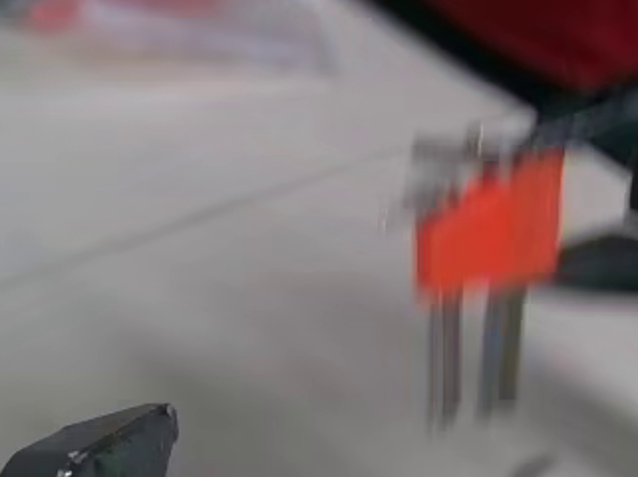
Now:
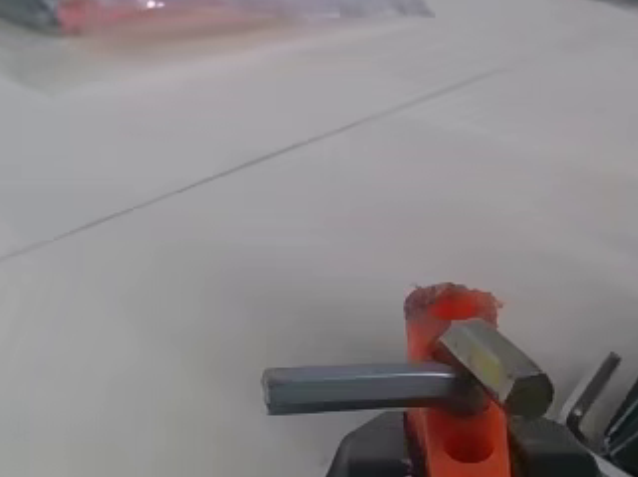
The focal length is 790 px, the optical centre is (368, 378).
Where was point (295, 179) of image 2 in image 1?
[241, 229]
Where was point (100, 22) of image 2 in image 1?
[61, 29]
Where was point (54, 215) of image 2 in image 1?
[52, 235]
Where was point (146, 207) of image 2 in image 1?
[126, 239]
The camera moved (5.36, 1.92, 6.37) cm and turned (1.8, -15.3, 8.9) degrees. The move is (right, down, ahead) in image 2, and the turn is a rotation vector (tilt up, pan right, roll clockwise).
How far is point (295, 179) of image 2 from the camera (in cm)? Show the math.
In image 1: (241, 229)
Lens distortion: small
Without the rotation = (241, 229) rotated by (-1.8, 15.3, -8.9) degrees = (433, 261)
Disparity in x = 433 - 295 = 138 px
Pixels from centre = 433 - 368 = 65 px
Depth = (focal length * move right - pixels from centre * move ahead) / disparity = (790 * 5.36 - 65 * 6.37) / 138 = (4234.4 - 414.05) / 138 = 3820.35 / 138 = 27.7 cm
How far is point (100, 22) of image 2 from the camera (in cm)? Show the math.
In image 1: (61, 29)
Lens distortion: too large to triangulate
Depth by eye ~ 35.8 cm
